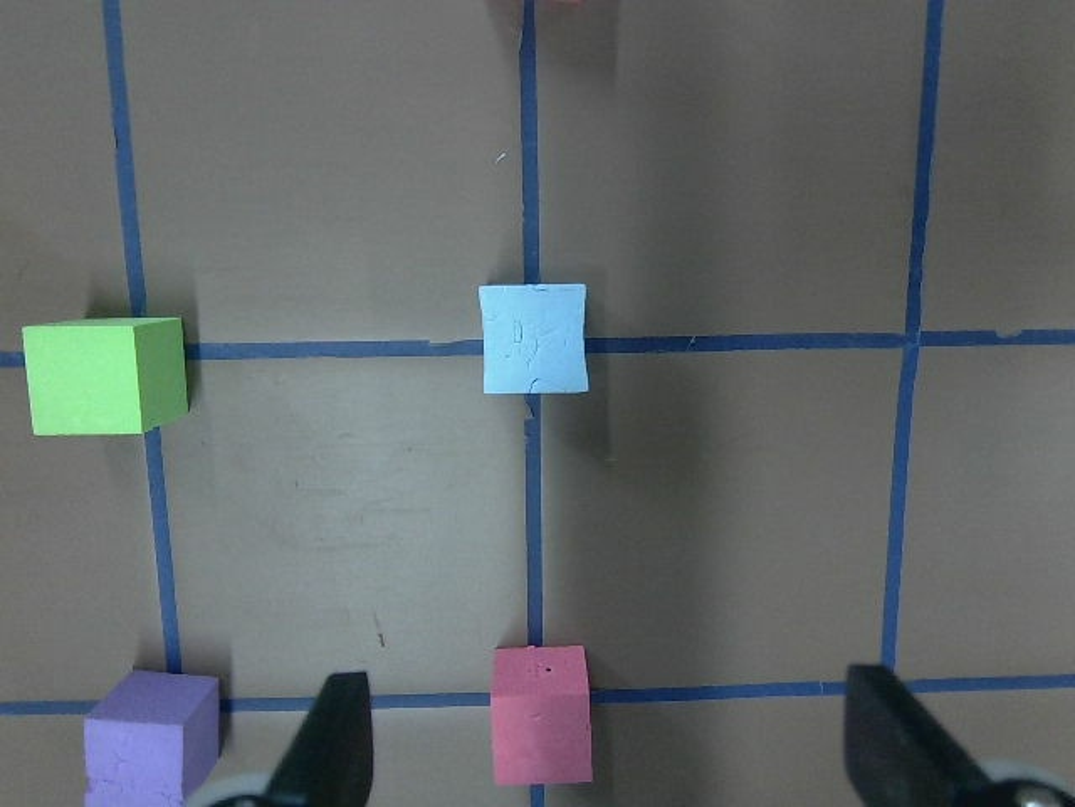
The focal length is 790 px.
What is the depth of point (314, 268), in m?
0.478
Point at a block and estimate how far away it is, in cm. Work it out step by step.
Pixel: (103, 377)
Opposite edges: (102, 320), (109, 433)
Apparent size = sqrt((109 - 102)^2 + (433 - 320)^2) = 113 px
Real size ≈ 6.2 cm
Depth = focal length * real size / apparent size = 790 * 6.2 / 113 = 43.3 cm
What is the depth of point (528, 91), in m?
0.457
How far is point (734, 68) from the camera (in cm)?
45.6
